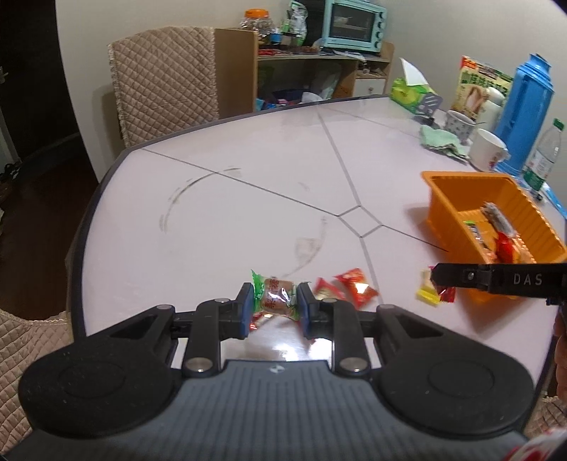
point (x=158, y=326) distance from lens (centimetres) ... 7.9
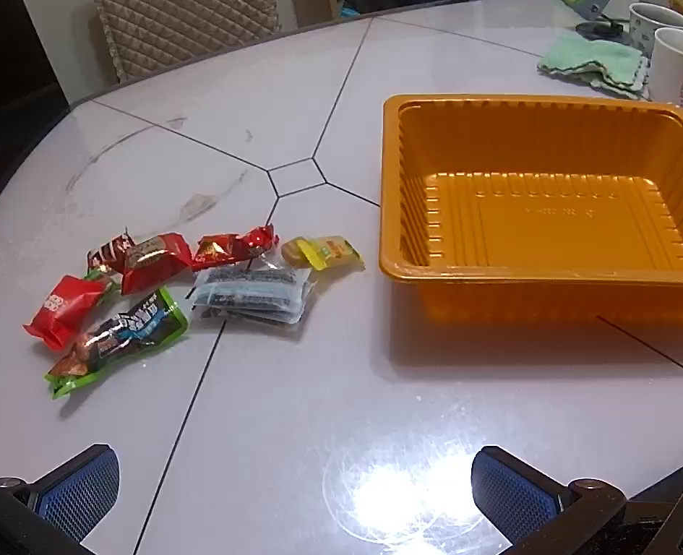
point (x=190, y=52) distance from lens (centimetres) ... 124.8
